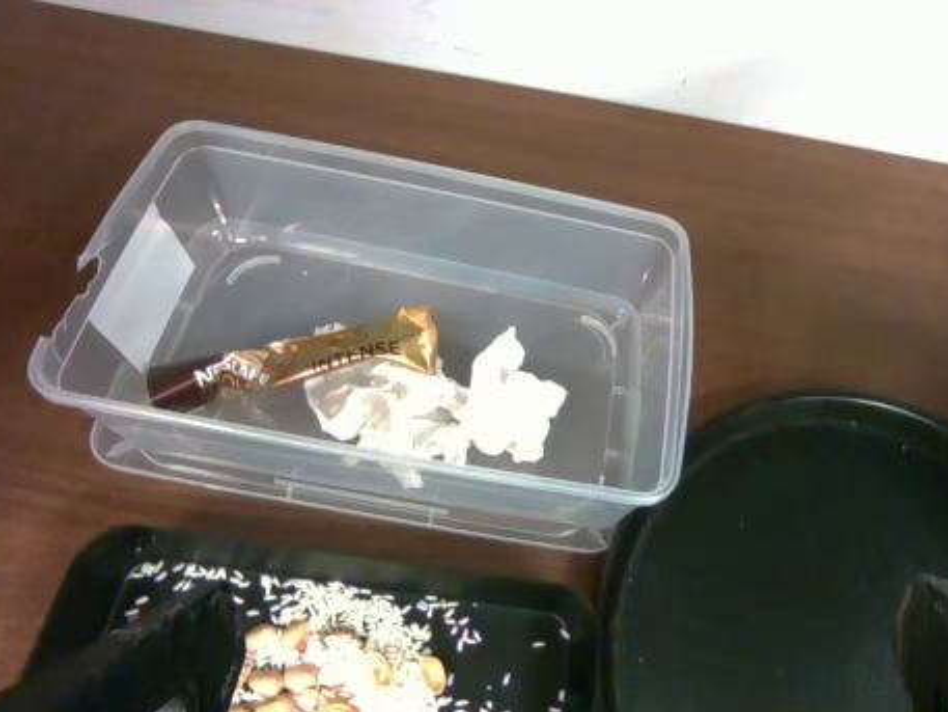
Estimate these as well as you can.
Prompt: Is the gold-brown wrapper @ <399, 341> at a distance of less than 0.67m from the tips of the gripper fingers?
1. No 2. Yes
Response: 2.

Prompt: Does the shallow black tray @ <519, 611> lie closer than 0.2m to the tips of the claw?
1. Yes 2. No
Response: 2.

